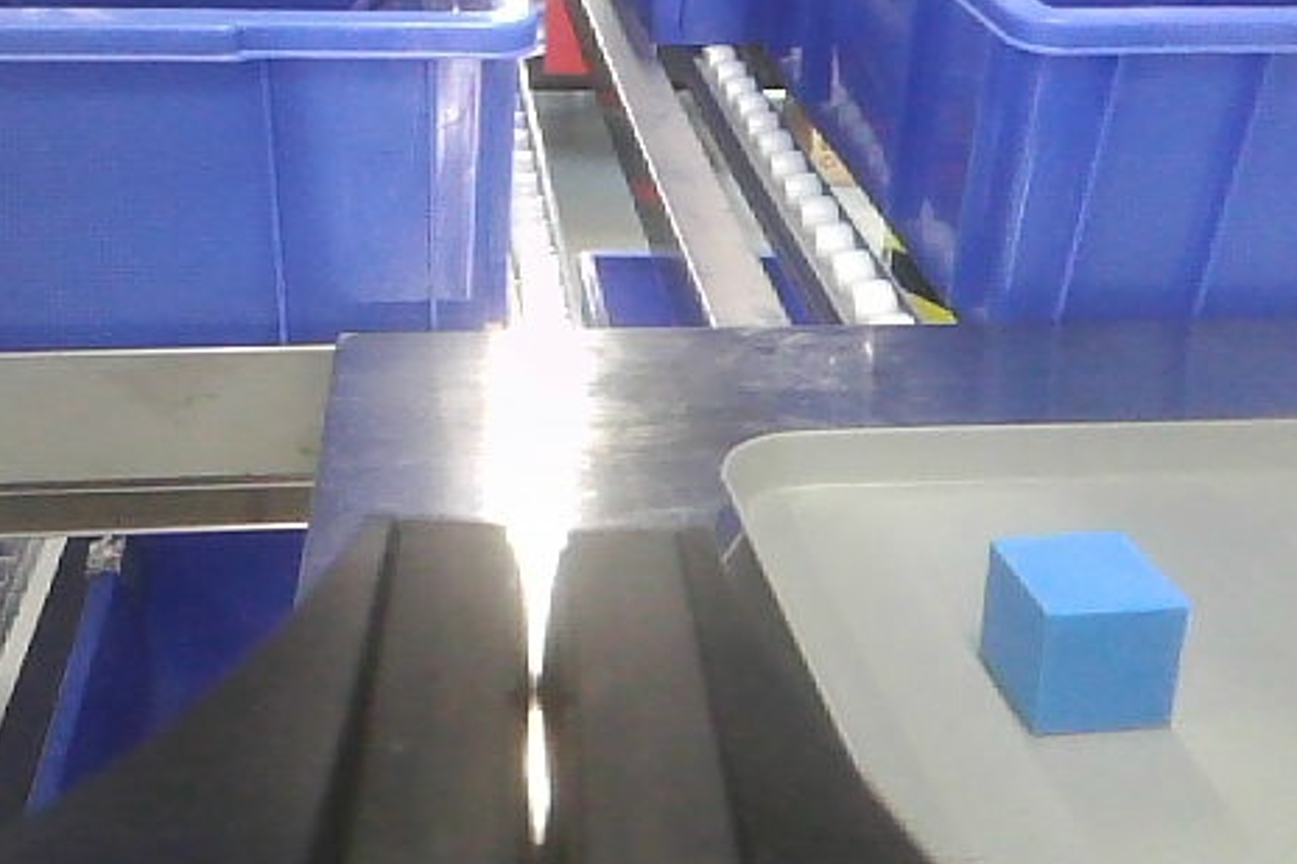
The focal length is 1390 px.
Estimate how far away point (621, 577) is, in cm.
10.9
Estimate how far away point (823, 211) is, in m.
0.766
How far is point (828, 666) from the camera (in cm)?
35.7
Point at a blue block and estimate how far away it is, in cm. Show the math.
Position in the image: (1077, 630)
Endpoints: (982, 633), (1186, 633)
Size in the image = 1186 - 982 = 204 px
True size ≈ 4.7 cm
Depth = focal length × true size / size in the image = 1390 × 4.7 / 204 = 32.0 cm
